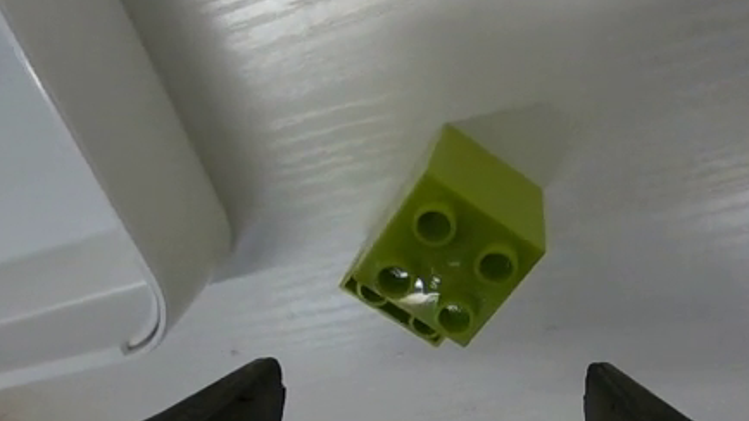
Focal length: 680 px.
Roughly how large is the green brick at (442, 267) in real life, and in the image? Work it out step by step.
True size ≈ 4.9 cm
Edge pixels: (403, 327), (510, 164)
Apparent size = √((510 − 403)² + (327 − 164)²) = 195 px
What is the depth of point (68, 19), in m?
0.14
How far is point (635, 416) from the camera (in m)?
0.11
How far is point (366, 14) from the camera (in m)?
0.16
